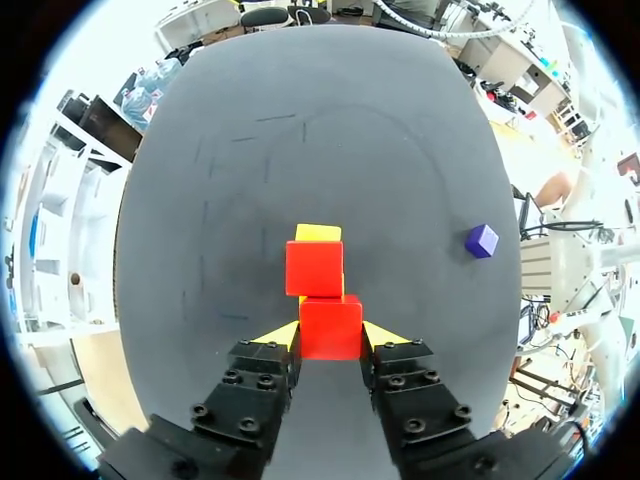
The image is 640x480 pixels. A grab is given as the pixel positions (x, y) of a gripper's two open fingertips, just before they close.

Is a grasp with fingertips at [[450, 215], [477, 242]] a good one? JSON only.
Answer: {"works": false, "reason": "finger_hits_object"}

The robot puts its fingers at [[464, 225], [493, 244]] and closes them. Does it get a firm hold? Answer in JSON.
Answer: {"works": true}

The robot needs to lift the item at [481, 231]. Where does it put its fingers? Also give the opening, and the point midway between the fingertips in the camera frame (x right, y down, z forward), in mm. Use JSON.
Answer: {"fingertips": [[463, 263], [490, 224]], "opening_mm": 79, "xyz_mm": [194, -2, 227]}

